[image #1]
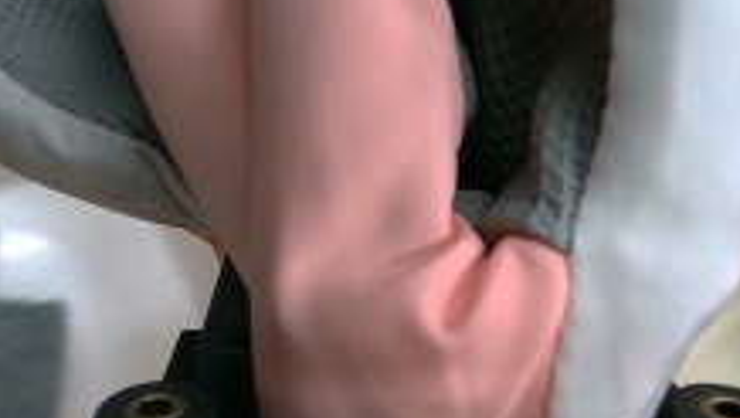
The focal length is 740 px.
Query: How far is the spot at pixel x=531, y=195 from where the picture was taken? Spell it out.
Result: three inches
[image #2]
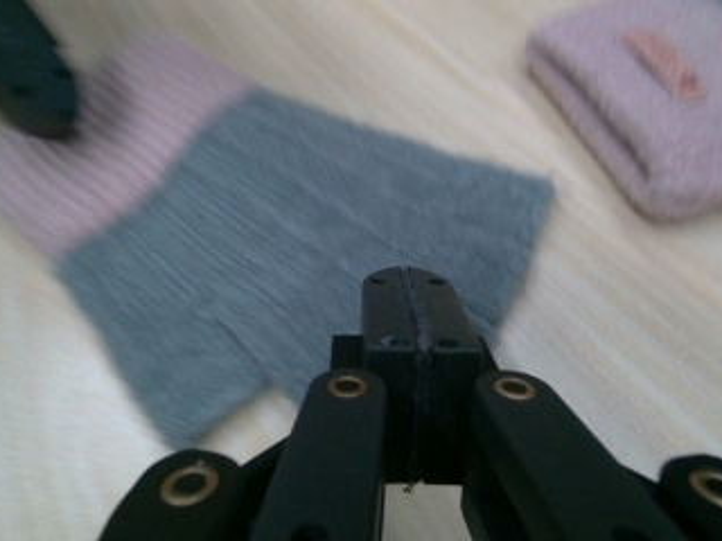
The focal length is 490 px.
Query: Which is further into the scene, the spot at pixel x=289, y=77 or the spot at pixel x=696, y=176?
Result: the spot at pixel x=289, y=77
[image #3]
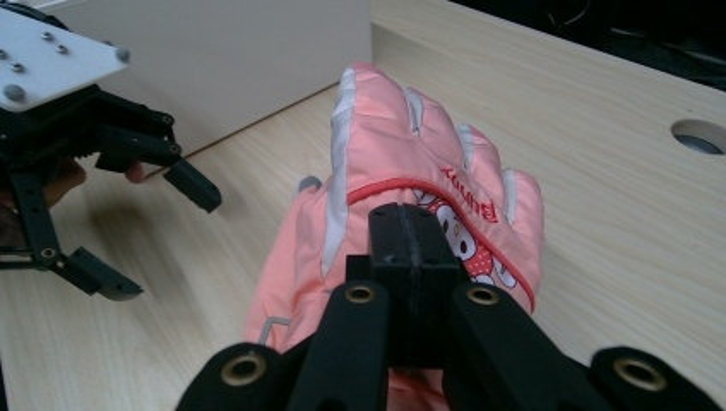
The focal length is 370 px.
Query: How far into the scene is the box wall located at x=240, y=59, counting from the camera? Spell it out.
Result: thirteen inches
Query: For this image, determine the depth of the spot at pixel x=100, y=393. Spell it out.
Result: eight inches
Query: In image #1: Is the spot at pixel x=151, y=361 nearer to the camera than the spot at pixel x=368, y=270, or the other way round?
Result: the spot at pixel x=368, y=270
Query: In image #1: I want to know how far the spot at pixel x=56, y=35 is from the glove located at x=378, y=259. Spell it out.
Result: two inches
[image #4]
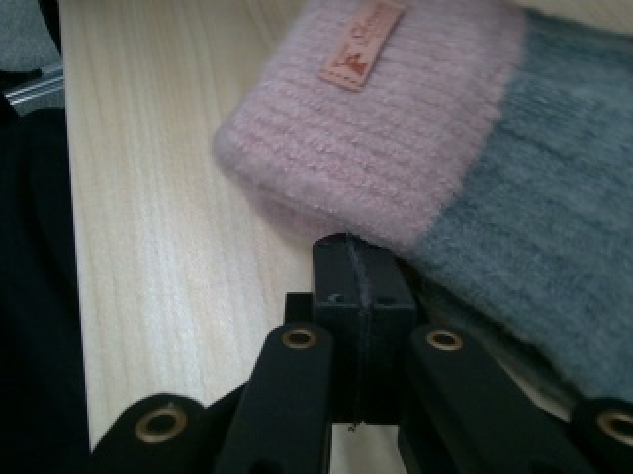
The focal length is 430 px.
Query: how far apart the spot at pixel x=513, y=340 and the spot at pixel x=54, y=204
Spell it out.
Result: nine inches
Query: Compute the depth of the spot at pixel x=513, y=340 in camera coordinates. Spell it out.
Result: four inches
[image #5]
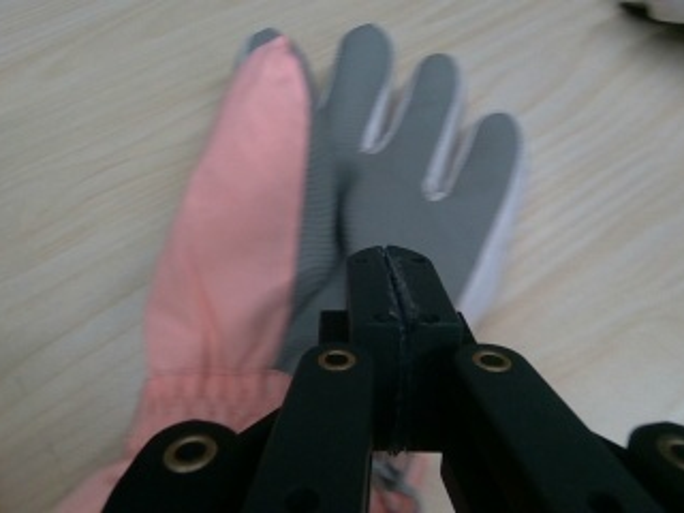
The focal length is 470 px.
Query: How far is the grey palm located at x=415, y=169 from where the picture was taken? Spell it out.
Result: six inches
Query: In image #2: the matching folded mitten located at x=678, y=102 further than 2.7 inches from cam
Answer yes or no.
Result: yes
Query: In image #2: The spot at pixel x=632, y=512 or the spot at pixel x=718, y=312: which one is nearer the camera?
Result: the spot at pixel x=632, y=512
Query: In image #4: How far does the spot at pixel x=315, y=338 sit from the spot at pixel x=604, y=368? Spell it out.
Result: three inches
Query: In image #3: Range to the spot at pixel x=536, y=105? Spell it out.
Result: fifteen inches
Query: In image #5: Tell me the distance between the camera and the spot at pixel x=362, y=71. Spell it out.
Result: seven inches
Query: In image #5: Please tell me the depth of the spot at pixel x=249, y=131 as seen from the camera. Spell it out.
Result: seven inches
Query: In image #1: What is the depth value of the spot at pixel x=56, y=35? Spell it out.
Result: three inches
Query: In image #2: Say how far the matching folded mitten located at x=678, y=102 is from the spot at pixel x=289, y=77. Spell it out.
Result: five inches
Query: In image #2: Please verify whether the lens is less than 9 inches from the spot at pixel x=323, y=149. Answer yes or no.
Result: yes
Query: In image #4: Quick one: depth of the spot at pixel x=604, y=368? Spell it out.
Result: four inches
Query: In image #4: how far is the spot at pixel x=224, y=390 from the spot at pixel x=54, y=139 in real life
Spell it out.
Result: eight inches
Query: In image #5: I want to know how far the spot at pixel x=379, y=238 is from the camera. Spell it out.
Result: six inches
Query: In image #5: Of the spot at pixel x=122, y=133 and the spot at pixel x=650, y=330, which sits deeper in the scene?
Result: the spot at pixel x=122, y=133
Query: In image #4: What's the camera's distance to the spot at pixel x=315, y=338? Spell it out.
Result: three inches
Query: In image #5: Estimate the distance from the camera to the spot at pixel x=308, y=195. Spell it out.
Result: six inches
